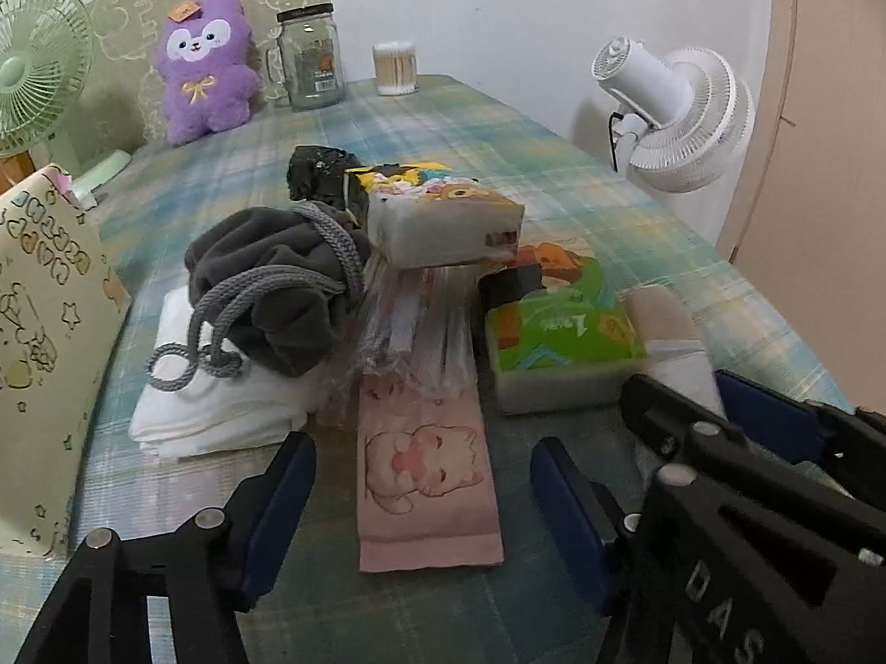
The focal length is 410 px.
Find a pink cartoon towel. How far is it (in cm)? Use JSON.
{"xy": [424, 472], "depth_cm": 11.3}
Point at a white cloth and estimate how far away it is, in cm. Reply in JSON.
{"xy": [252, 410], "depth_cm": 11.6}
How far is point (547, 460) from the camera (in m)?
0.096
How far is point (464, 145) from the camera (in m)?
0.310
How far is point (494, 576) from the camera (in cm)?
9.9
